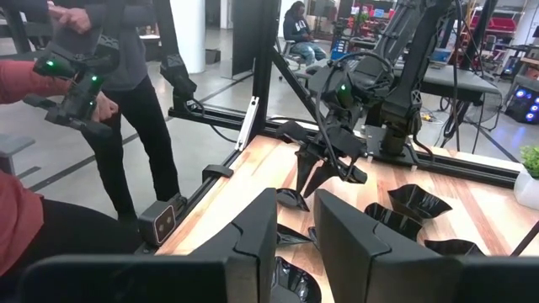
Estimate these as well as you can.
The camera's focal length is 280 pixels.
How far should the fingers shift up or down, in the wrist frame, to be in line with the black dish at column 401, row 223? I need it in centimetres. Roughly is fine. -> 21 cm down.
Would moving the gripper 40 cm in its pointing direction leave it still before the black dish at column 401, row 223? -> No.
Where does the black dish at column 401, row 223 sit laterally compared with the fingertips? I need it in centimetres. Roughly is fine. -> 21 cm right.
